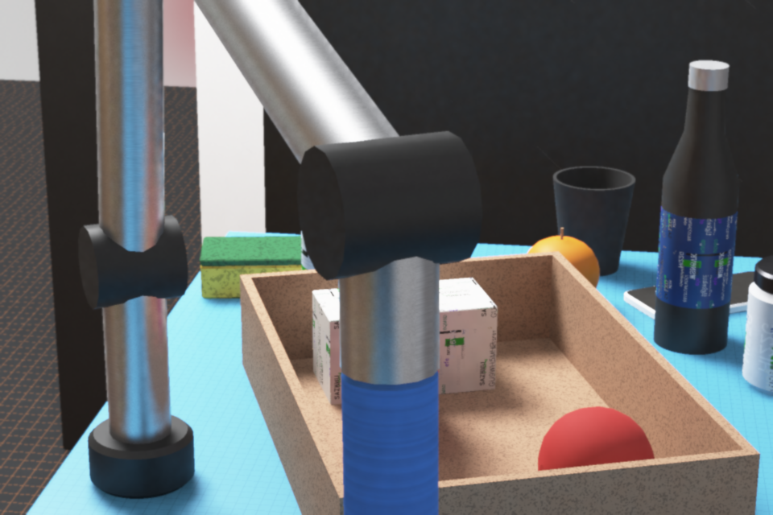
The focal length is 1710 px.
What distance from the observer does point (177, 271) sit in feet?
3.60

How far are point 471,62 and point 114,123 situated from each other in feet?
2.62

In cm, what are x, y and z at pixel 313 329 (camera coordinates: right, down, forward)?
(-5.6, 5.5, 131.2)

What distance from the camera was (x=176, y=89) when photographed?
6.00 meters

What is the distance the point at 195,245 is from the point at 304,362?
311.7 cm

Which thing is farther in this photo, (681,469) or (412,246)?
(681,469)

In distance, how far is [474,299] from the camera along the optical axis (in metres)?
1.29

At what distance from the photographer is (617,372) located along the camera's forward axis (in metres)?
1.25

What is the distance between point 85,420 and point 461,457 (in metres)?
2.17

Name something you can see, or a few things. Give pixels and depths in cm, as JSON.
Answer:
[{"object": "cup", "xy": [595, 210], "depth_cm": 151.3}, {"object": "bottle", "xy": [698, 224], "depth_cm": 133.5}]

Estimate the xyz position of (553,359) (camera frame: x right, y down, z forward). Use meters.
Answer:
(0.133, 0.081, 1.354)

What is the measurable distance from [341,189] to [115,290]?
0.46 m

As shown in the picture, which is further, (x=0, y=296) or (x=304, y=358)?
(x=0, y=296)

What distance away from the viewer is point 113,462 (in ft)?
3.69

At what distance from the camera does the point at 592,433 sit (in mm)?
1058

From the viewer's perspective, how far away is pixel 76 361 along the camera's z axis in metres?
3.22

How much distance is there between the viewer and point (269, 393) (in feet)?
3.99

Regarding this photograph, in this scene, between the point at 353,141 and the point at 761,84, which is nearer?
the point at 353,141
